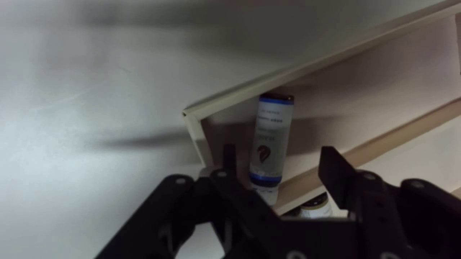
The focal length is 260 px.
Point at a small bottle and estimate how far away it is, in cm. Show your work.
Location: (276, 103)
Endpoints: (252, 146), (286, 151)
Span in the image = sqrt((286 - 252)^2 + (151 - 146)^2) = 34 px
Real span: about 2.3 cm
Distance from the camera = focal length * real span / span in the image = 260 * 2.3 / 34 = 17.6 cm
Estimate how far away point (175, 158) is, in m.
0.185
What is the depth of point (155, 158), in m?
0.181
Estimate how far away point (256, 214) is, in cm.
8.9
